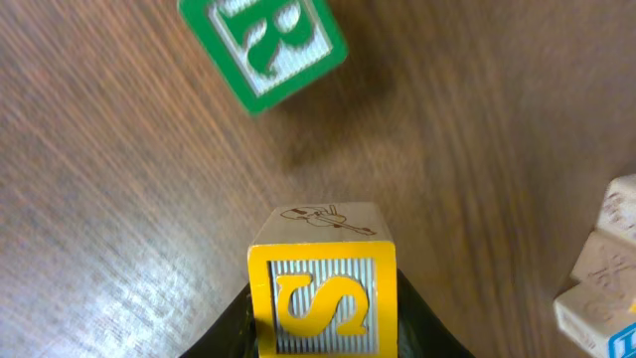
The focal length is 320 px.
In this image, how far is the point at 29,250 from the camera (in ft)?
0.364

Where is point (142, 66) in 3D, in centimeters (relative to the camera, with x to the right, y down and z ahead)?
(-5.4, -3.5, 9.9)

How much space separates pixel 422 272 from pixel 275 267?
0.359 ft

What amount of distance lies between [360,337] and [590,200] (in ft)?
0.556

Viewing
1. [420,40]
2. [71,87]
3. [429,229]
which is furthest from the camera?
[429,229]

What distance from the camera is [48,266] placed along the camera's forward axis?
0.114 metres

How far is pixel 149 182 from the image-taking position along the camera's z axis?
112 millimetres

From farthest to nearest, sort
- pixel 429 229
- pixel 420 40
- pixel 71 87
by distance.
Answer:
pixel 429 229 → pixel 420 40 → pixel 71 87

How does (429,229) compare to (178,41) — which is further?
(429,229)

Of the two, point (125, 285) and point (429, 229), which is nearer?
point (125, 285)

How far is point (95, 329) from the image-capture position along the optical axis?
12.8 cm

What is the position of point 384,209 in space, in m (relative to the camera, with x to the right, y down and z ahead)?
(0.028, 0.013, 0.140)

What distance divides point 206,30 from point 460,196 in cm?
12.5

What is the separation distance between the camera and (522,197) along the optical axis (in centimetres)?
15.8

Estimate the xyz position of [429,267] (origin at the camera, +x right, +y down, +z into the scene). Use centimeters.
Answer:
(5.5, 4.3, 15.9)

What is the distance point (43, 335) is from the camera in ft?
0.405

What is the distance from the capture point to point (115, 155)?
0.350ft

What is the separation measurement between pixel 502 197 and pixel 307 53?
12.4cm

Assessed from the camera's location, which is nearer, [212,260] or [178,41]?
[178,41]

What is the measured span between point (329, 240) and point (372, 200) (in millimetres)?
68

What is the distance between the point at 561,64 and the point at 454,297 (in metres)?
0.122

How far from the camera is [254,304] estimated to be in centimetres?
7.3

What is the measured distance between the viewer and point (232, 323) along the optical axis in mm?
68
